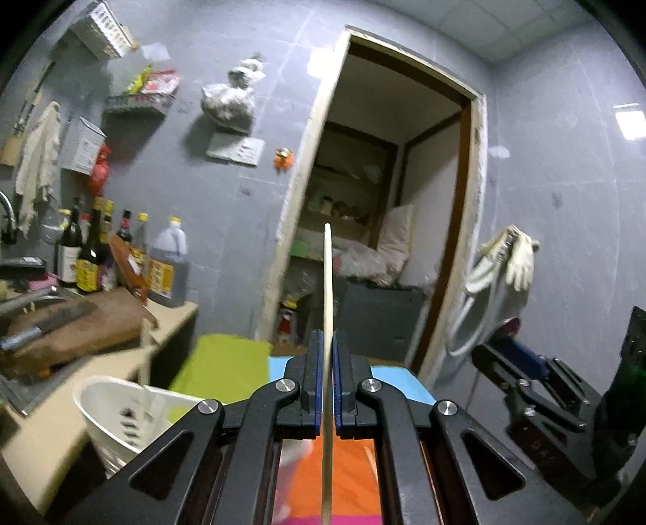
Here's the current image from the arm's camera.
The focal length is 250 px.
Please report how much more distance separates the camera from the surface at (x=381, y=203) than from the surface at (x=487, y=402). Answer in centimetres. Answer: 135.9
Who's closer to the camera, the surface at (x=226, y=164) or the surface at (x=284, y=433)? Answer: surface at (x=284, y=433)
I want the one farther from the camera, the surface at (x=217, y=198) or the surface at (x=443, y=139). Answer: surface at (x=443, y=139)
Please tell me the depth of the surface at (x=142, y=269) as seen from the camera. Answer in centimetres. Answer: 61.7
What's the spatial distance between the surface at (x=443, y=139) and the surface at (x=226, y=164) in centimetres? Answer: 145.1
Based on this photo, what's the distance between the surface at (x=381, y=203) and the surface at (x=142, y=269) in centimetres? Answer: 189.0
